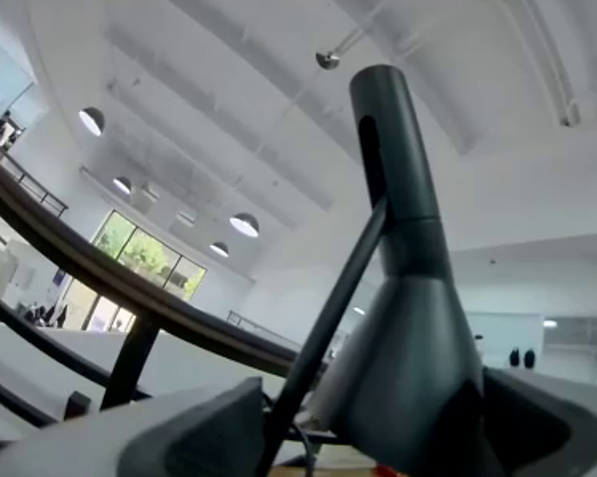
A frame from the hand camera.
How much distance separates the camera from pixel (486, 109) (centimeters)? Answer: Somewhere near 215 cm.
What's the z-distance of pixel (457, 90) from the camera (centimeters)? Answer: I'd estimate 222 cm.
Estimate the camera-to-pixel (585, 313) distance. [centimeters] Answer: It's 171 cm away.
